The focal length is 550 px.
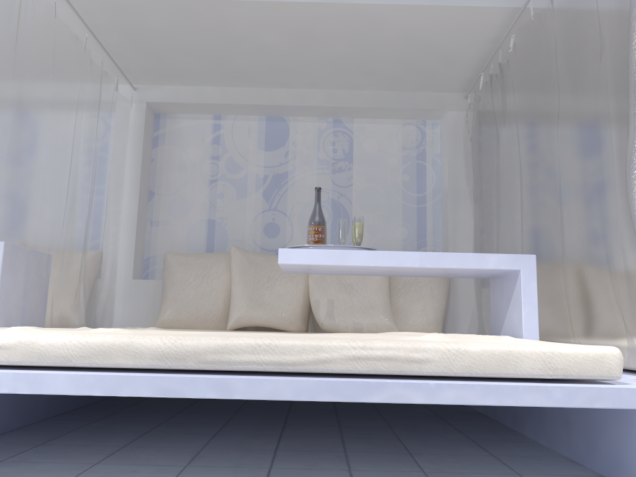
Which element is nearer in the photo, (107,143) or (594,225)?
(594,225)

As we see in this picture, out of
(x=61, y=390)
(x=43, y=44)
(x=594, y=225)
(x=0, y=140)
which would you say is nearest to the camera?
(x=61, y=390)

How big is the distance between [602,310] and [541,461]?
55 centimetres

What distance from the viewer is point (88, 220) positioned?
118 inches

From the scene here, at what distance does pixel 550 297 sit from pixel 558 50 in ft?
3.27

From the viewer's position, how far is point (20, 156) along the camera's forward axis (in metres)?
2.29

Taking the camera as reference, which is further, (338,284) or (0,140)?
(338,284)

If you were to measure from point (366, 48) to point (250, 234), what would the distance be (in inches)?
55.6

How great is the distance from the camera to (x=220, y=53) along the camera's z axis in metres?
3.23

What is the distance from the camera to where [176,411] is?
9.01 ft

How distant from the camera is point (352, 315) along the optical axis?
3170mm

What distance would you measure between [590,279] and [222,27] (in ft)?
7.18

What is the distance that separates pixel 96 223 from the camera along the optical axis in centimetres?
312

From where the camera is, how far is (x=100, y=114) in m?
3.12

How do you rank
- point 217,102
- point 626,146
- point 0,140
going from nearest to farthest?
point 626,146 < point 0,140 < point 217,102

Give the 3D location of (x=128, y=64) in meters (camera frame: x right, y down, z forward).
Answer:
(-1.17, -1.07, 3.40)

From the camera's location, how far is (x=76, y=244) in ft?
9.26

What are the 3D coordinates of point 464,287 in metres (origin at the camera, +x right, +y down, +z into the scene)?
(0.93, 0.31, 3.47)

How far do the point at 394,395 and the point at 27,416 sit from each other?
1.69 m

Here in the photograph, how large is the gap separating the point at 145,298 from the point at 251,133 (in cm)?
133

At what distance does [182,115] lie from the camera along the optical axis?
152 inches

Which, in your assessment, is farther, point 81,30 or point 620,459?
point 81,30

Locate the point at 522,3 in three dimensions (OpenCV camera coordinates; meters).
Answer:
(1.00, -1.15, 2.70)
